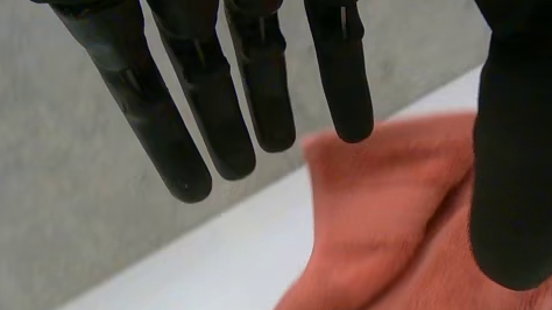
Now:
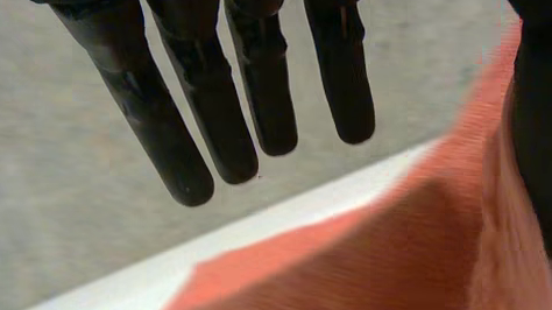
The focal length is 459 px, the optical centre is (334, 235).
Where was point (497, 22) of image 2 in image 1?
[406, 20]
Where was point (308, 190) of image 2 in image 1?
[254, 193]
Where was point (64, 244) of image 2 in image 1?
[22, 277]
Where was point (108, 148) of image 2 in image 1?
[54, 178]
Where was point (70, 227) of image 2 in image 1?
[26, 261]
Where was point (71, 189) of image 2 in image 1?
[22, 223]
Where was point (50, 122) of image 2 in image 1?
out of view
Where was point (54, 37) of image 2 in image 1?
out of view
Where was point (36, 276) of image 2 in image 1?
out of view
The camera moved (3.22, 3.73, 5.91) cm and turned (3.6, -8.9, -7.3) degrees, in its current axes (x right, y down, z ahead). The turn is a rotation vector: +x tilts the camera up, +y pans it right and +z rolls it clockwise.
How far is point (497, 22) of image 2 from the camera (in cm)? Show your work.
In image 1: (406, 20)
Lens distortion: small
With the camera's turn undone = (406, 20) rotated by (-3.6, 8.9, 7.3) degrees = (504, 62)
Parallax in y = 62 − 22 = 40 px
Pixels from centre = 62 − 235 = -173 px
Depth = (focal length × move down − pixels from centre × move ahead) ÷ parallax = (459 × 3.73 − (-173) × 5.91) ÷ 40 = (1712.07 − (-1022.43)) ÷ 40 = 2734.5 ÷ 40 = 68.4 cm
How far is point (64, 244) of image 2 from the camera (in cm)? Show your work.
In image 1: (22, 277)
Lens distortion: small
With the camera's turn undone = (22, 277) rotated by (-3.6, 8.9, 7.3) degrees = (111, 269)
Parallax in x = 111 − 64 = 47 px
Pixels from centre = 111 − 334 = -223 px
Depth = (focal length × move right − pixels from centre × move ahead) ÷ parallax = (459 × 3.22 − (-223) × 5.91) ÷ 47 = (1477.98 − (-1317.93)) ÷ 47 = 2795.91 ÷ 47 = 59.5 cm
